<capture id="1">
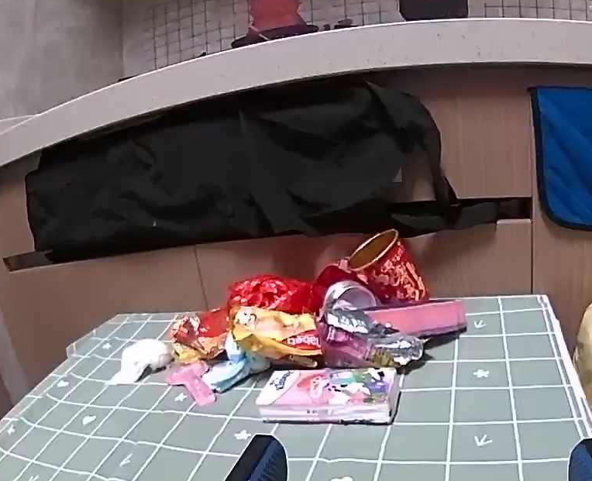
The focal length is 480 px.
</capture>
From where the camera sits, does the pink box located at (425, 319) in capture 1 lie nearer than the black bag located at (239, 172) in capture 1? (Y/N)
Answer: Y
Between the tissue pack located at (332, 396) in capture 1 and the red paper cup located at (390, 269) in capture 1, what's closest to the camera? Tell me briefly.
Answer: It looks like the tissue pack is nearer.
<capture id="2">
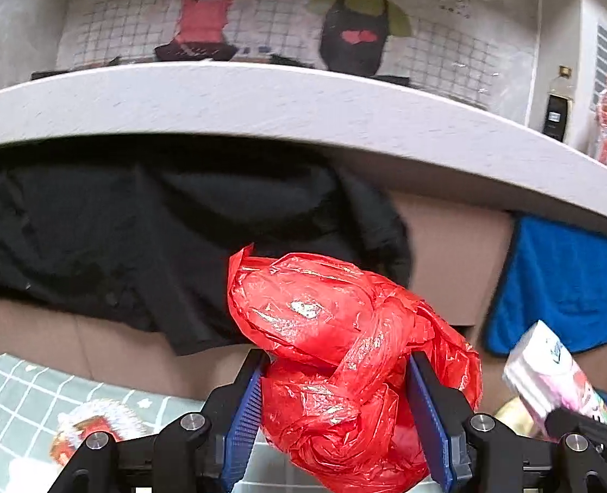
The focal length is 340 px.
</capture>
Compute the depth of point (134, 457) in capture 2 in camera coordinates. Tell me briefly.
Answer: Close to 6.2 cm.
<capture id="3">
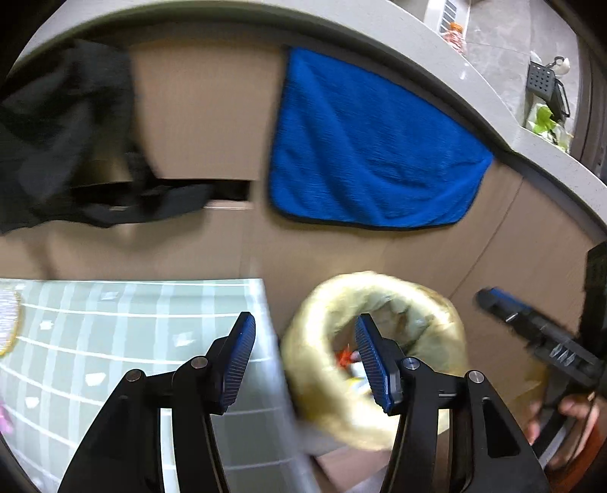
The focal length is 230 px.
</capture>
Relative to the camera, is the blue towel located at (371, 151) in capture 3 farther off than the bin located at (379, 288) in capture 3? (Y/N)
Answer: N
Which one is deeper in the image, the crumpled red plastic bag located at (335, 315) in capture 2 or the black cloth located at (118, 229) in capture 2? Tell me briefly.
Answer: The black cloth.
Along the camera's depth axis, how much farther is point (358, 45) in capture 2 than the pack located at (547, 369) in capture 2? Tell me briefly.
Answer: That's about 57.9 cm.
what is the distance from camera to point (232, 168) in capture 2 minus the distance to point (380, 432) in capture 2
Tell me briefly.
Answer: 16.0 cm more distance.
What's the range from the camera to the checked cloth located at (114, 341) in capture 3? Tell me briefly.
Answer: Maybe 16.2 cm.
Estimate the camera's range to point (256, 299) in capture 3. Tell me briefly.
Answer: 25.5 cm.
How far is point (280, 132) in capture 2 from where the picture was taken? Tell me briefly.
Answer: 22.6 cm.
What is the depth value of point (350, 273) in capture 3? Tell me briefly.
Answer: The depth is 34.5 cm.
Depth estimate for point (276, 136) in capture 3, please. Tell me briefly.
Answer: Around 17.9 cm.
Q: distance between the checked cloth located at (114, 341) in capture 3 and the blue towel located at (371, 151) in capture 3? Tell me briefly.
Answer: Best guess: 32.4 cm.
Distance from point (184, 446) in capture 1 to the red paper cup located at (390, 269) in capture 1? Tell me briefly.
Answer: Somewhere around 27.1 cm.
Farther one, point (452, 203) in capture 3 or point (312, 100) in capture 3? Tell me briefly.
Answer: Point (452, 203) in capture 3 is further away.
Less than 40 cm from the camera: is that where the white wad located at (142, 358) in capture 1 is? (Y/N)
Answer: N
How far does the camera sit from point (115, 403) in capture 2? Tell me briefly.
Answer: Roughly 30.1 cm.
